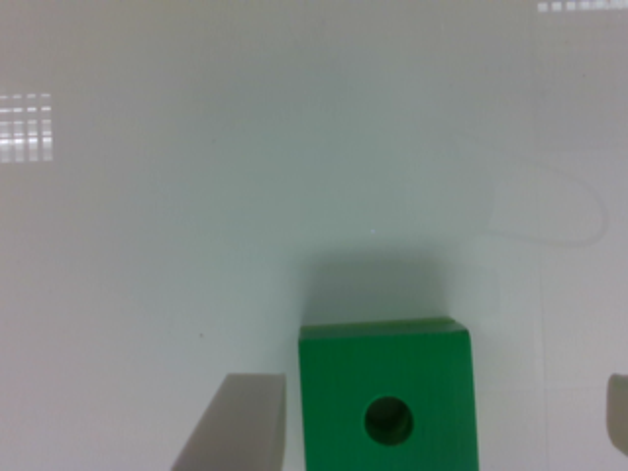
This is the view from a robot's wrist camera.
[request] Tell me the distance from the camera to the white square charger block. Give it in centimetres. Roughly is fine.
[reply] I don't see the white square charger block anywhere in the frame.
